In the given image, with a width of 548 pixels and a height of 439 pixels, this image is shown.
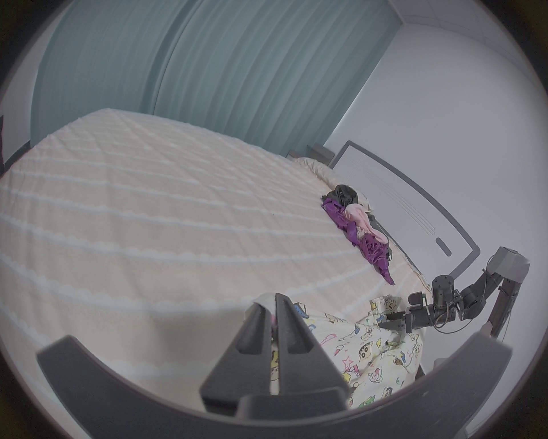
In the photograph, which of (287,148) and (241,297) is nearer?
(241,297)

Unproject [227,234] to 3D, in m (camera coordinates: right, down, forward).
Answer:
(-0.091, 0.029, 0.286)

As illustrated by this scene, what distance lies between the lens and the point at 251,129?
1.185m

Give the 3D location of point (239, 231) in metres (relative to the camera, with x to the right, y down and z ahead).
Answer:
(-0.072, 0.026, 0.306)

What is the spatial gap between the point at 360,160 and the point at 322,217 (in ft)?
3.366

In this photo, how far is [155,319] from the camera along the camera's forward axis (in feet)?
0.407

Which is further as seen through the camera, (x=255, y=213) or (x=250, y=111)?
(x=250, y=111)

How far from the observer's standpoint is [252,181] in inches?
20.57

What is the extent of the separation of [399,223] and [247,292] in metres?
1.209

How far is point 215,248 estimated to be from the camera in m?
0.247

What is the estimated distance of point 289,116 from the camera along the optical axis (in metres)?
1.220

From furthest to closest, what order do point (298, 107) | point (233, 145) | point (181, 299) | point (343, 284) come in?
1. point (298, 107)
2. point (233, 145)
3. point (343, 284)
4. point (181, 299)

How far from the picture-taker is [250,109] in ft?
3.455

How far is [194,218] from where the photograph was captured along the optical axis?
27.2cm

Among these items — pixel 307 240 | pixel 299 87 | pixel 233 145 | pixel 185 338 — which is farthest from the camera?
pixel 299 87

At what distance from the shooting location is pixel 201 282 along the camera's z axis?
191 millimetres

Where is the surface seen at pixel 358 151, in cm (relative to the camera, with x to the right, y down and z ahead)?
(81.9, -66.4, 123.4)

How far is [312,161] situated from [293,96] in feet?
2.086

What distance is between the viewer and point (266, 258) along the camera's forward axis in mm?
287

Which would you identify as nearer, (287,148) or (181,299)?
(181,299)

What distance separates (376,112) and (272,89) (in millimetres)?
1028

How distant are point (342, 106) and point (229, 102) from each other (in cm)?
124.2

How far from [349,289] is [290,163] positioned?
0.949 meters
